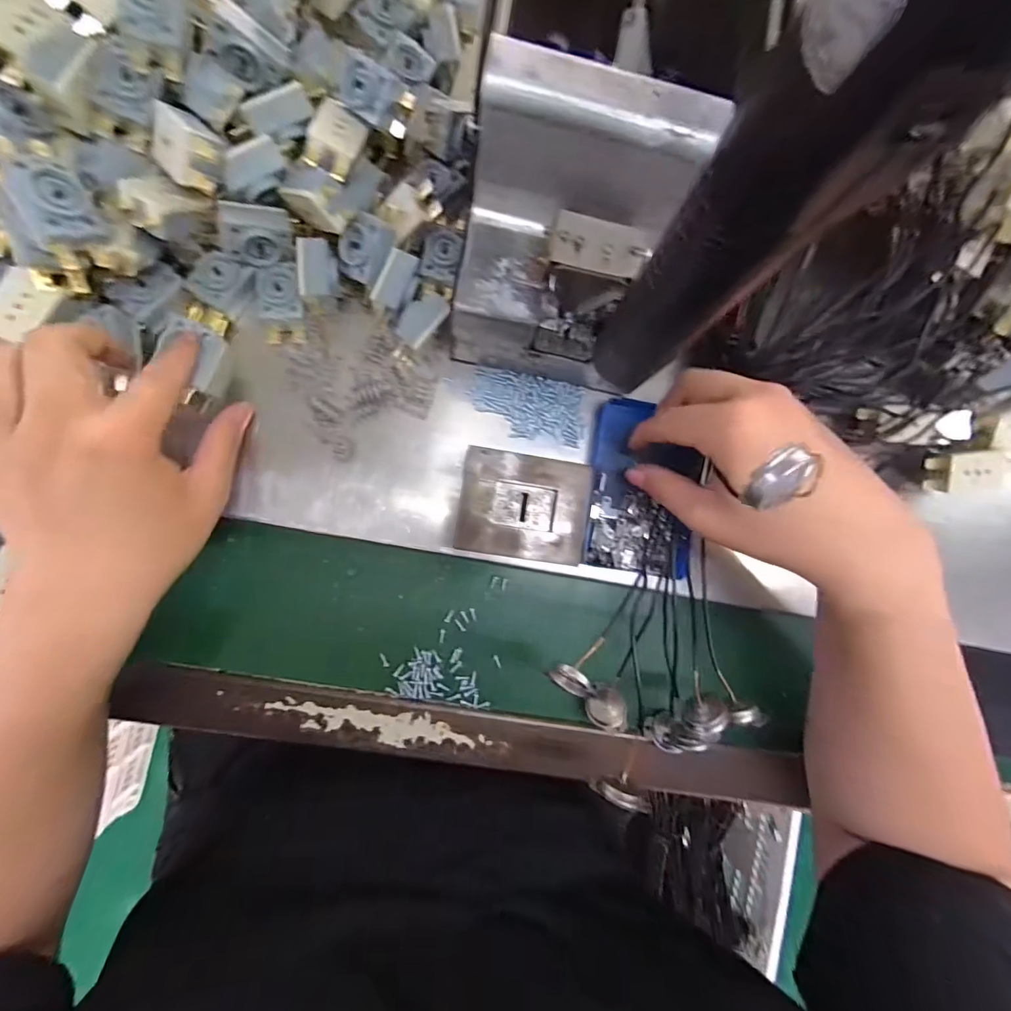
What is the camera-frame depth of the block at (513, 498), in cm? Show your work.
Edges: (458, 499), (587, 519)
True size parallel to the image plane ≈ 8.4 cm
Size in the image = √((587 − 458)² + (519 − 499)²) = 131 px
Focal length ≈ 480 px
Distance from the camera = focal length × true size / size in the image = 480 × 8.4 / 131 = 30.8 cm
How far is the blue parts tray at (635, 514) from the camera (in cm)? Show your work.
Edges: (634, 399), (634, 572)
True size parallel to the image plane ≈ 11.4 cm
Size in the image = 572 − 399 = 173 px
Distance from the camera = focal length × true size / size in the image = 480 × 11.4 / 173 = 31.6 cm
